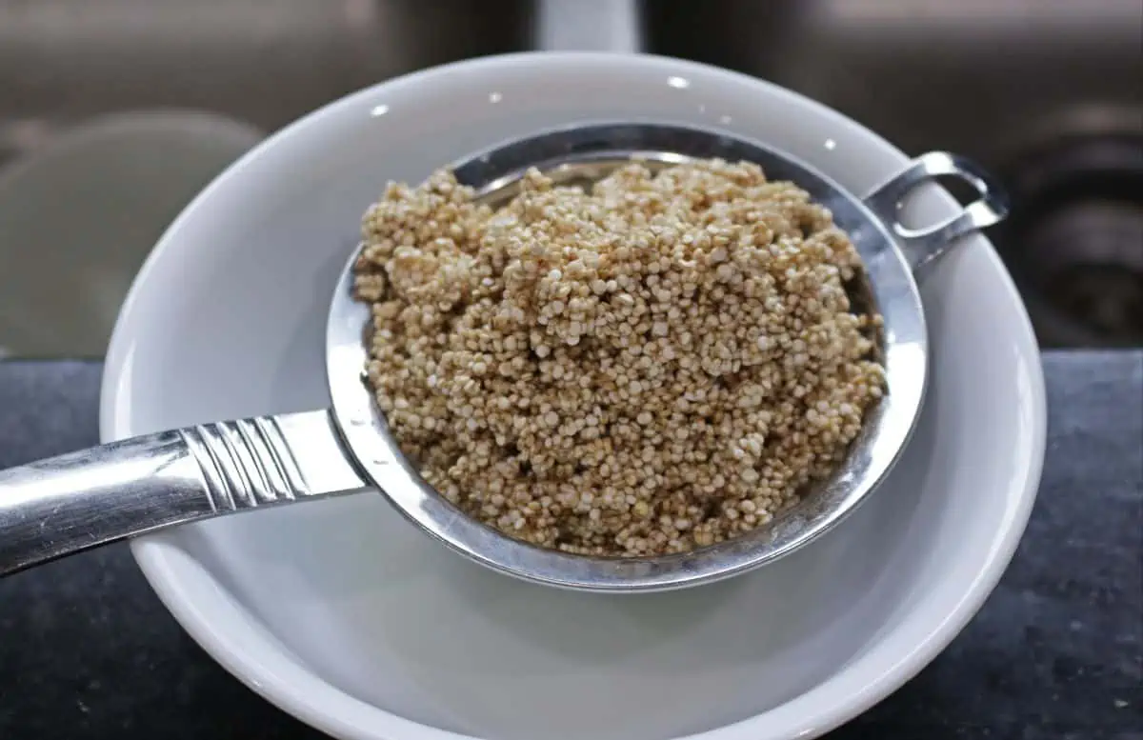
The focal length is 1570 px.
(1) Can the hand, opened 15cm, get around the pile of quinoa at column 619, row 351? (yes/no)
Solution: yes
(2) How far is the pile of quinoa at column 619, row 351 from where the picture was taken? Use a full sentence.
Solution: The pile of quinoa at column 619, row 351 appears at a camera distance of 10.9in.
